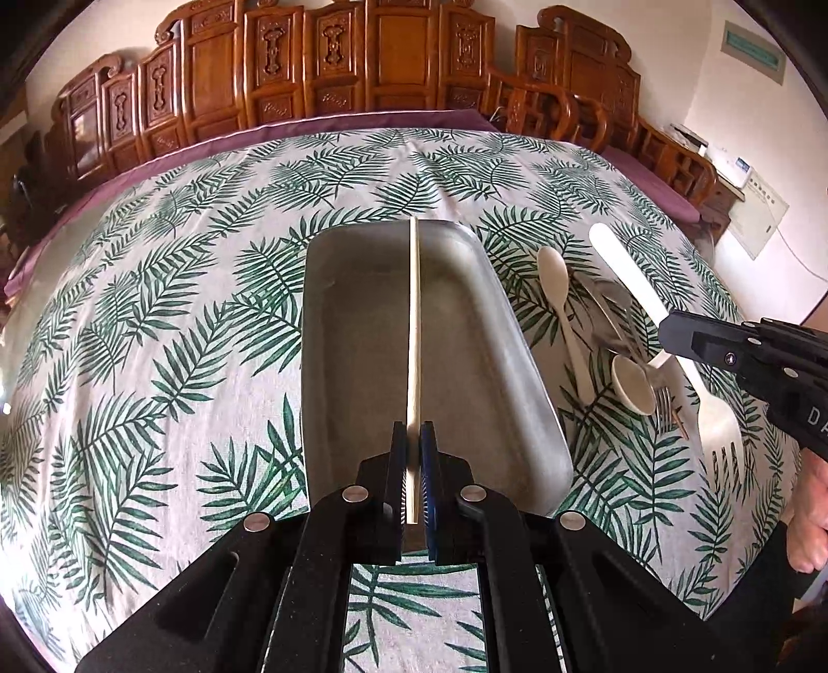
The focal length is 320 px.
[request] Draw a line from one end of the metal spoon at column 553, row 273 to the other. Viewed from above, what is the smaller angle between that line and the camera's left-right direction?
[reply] approximately 89 deg
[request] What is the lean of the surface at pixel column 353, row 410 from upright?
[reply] approximately 89 deg
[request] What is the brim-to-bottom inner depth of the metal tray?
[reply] approximately 5 centimetres
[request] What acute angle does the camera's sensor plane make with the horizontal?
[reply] approximately 36 deg
